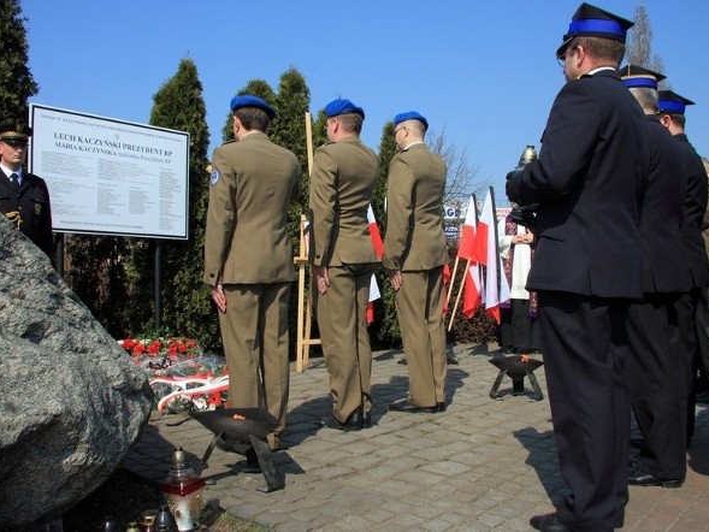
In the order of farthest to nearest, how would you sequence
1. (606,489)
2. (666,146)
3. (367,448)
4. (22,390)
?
1. (367,448)
2. (666,146)
3. (606,489)
4. (22,390)

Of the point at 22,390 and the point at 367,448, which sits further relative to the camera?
the point at 367,448

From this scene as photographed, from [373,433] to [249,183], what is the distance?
203 cm

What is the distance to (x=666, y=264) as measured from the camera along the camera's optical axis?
4245 mm

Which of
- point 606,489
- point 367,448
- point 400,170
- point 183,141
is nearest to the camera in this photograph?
point 606,489

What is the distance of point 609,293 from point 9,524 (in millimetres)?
2612

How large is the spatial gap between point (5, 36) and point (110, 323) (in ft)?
10.3

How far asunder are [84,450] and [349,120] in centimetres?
346

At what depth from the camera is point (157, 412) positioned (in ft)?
19.4

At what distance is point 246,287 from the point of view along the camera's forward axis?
4.74 meters

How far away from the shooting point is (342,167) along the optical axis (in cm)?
538

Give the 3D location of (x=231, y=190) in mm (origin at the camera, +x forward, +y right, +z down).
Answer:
(4695, -770, -472)

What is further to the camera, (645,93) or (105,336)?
(645,93)

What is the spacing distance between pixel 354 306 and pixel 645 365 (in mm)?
2103

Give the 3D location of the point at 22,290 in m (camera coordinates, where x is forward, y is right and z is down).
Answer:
(2.99, -1.33, 0.10)

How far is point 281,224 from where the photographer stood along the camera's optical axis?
16.2ft

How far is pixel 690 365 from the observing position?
4810 mm

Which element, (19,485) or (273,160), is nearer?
(19,485)

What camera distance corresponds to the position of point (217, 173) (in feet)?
15.4

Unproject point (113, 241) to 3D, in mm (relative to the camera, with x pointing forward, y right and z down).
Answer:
(8346, -2690, -276)

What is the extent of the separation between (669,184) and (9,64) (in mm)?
5875

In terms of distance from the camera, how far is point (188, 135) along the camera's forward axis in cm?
768

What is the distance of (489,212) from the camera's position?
32.6 feet
